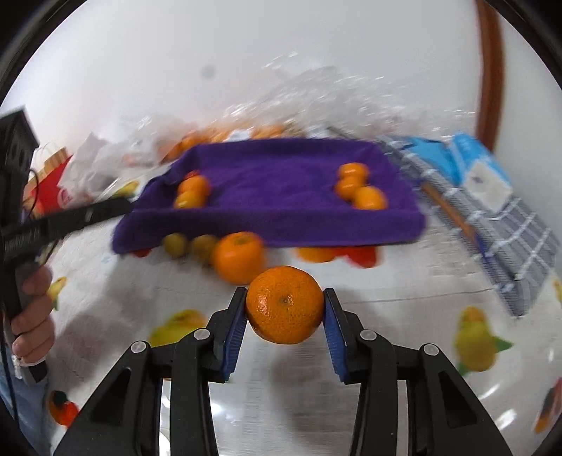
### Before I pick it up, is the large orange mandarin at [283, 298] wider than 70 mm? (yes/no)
no

